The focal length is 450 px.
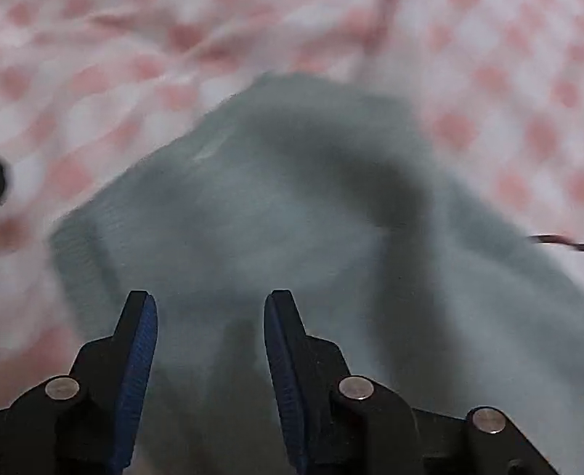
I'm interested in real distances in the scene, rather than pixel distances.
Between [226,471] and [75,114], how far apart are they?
0.16m

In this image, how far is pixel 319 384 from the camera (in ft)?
0.29

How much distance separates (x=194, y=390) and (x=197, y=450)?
0.066 ft

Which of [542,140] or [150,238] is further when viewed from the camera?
[542,140]

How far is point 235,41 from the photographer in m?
0.21

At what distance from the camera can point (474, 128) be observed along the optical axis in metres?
0.18

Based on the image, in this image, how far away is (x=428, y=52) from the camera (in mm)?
186

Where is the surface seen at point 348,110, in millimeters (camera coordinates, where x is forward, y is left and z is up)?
(177, -24, 51)

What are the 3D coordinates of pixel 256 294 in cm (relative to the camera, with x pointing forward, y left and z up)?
(15.2, 1.2, -1.9)

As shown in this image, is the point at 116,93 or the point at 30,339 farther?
the point at 116,93

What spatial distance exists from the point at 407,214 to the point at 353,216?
0.02 meters

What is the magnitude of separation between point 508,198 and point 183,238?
138 mm

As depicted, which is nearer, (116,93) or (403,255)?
(403,255)

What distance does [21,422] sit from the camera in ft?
0.21

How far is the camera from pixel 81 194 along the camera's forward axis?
0.17 m

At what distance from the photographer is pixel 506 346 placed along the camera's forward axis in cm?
13.9

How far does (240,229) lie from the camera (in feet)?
0.53
